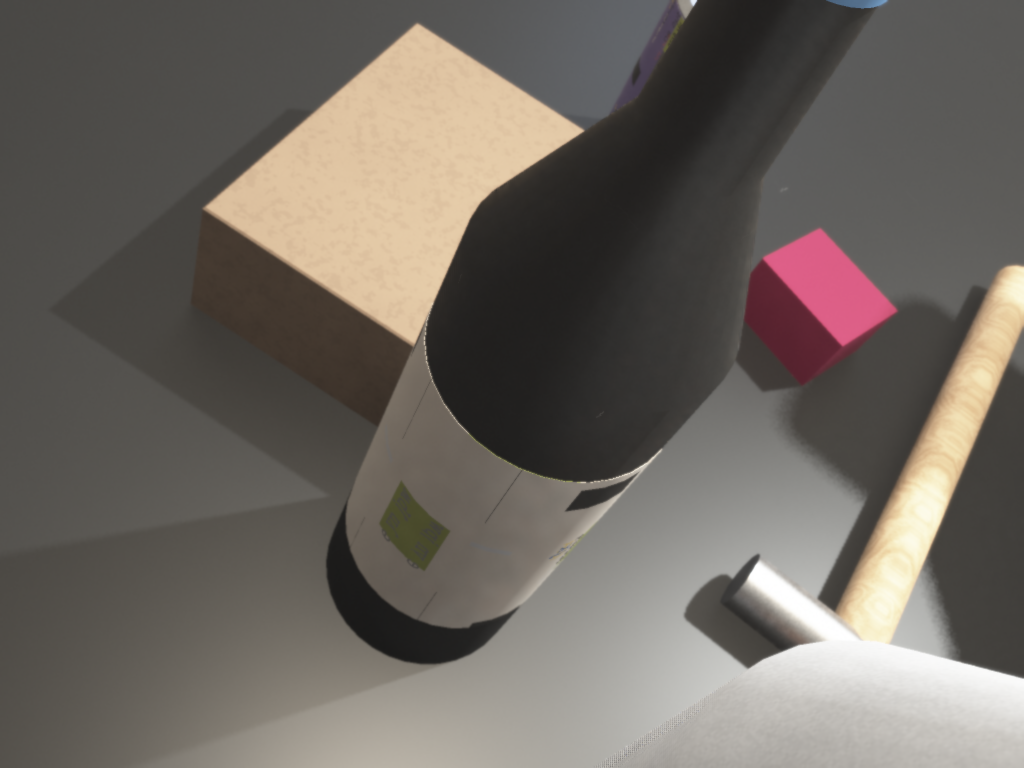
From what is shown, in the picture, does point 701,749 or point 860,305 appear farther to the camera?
point 860,305

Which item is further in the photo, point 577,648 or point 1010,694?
point 577,648

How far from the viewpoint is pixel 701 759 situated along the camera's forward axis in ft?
0.482

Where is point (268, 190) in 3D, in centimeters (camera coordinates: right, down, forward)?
(-9.5, -7.5, 40.6)

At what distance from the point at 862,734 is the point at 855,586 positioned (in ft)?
1.103

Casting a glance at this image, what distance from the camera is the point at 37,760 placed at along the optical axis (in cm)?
33.1

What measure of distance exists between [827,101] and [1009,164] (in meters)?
0.142

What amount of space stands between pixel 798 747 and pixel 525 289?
12.5 cm

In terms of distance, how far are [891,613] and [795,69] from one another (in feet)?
1.033

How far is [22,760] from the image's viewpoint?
12.98 inches

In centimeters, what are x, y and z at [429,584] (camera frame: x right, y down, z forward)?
(-2.6, 6.4, 33.2)

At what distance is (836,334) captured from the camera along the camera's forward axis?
1.661 feet

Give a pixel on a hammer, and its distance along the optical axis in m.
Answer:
(905, 505), 0.480 m

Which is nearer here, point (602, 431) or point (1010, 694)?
point (1010, 694)

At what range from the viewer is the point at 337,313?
0.397m

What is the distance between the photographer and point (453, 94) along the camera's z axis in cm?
47.1

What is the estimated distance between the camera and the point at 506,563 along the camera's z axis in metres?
0.313

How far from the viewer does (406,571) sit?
33.3cm
